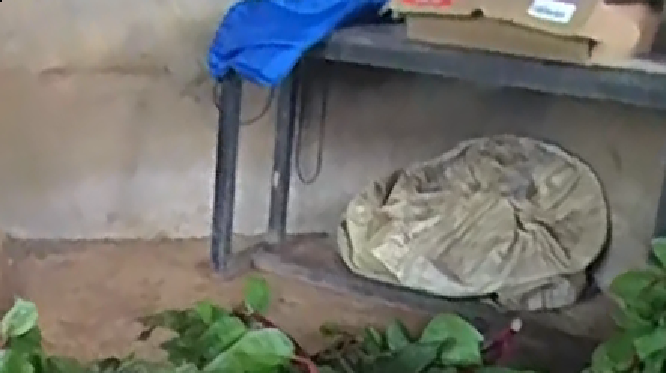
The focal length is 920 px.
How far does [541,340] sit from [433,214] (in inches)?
15.96

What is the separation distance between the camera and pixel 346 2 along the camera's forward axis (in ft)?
4.57

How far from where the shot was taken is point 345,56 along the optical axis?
131.1 centimetres

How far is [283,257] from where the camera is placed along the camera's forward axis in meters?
1.59

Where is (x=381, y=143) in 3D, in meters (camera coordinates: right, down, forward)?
(0.092, -0.082, 1.751)

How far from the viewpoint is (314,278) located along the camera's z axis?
153.9cm

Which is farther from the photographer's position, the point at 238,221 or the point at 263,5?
the point at 238,221

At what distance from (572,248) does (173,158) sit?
705 millimetres

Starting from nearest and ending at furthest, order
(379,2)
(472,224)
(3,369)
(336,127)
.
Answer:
1. (3,369)
2. (379,2)
3. (472,224)
4. (336,127)

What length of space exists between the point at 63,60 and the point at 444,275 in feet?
2.43

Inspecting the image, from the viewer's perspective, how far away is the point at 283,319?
1.37 m

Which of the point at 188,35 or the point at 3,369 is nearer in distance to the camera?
the point at 3,369

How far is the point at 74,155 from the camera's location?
1620mm

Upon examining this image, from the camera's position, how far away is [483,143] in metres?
1.72

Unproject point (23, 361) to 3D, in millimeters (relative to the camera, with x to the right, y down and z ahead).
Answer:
(-192, 109, 560)

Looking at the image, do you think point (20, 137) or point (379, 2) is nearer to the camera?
point (379, 2)

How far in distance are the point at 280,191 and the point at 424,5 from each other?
553 mm

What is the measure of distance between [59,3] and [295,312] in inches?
25.75

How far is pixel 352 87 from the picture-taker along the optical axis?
1.66 metres

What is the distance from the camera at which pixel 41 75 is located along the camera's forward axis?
1.56 meters

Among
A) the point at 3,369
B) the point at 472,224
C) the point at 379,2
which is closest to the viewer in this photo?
the point at 3,369

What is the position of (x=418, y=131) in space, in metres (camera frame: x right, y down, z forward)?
(0.162, -0.104, 1.745)

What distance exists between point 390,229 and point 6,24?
29.11 inches
